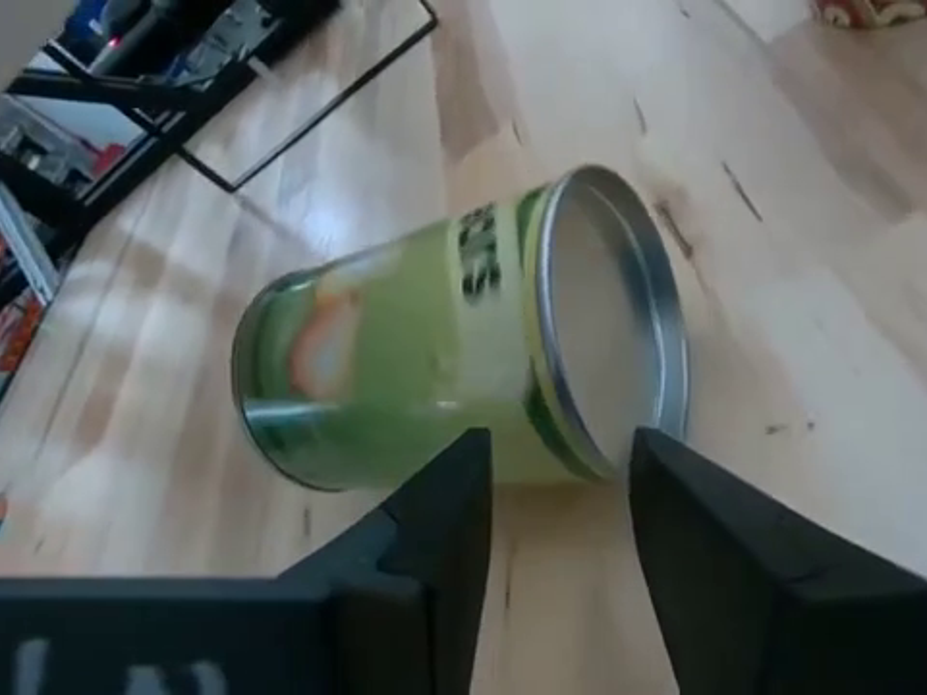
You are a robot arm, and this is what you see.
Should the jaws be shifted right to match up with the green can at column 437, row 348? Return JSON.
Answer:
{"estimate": false}
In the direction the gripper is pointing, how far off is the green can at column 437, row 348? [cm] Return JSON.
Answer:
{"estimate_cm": 2.7}
